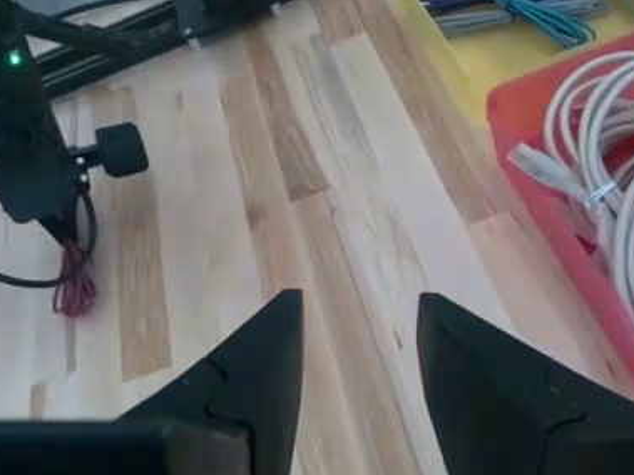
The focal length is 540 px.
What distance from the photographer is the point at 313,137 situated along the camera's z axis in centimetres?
53.3

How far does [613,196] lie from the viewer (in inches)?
13.66

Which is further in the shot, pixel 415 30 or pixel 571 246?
pixel 415 30

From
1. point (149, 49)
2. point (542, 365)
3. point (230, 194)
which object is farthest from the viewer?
point (149, 49)

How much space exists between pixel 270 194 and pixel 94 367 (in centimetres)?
21.4

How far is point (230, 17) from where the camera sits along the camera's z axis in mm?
634

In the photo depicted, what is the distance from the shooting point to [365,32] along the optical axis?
1.931ft

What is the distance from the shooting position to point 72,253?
51.5cm

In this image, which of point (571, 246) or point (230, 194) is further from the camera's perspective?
point (230, 194)

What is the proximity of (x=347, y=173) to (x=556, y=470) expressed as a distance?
452 millimetres

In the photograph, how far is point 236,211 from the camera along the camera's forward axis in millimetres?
512

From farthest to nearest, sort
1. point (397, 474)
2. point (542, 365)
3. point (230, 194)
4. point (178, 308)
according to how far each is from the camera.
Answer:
point (230, 194) > point (178, 308) > point (397, 474) > point (542, 365)

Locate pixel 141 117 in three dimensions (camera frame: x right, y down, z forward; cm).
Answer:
(-19.8, -13.5, 61.3)

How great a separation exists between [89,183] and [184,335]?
20.3 cm

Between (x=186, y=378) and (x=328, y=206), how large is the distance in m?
0.422

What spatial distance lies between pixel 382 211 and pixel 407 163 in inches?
2.11

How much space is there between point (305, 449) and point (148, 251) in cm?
23.6

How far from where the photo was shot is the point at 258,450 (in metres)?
0.064

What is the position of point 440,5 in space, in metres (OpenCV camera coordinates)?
(0.125, -0.235, 0.551)

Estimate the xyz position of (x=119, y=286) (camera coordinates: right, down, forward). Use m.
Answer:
(-0.181, 0.045, 0.503)

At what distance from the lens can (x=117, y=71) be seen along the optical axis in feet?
2.178

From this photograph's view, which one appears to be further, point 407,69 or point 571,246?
point 407,69

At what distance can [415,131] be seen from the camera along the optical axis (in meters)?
0.507
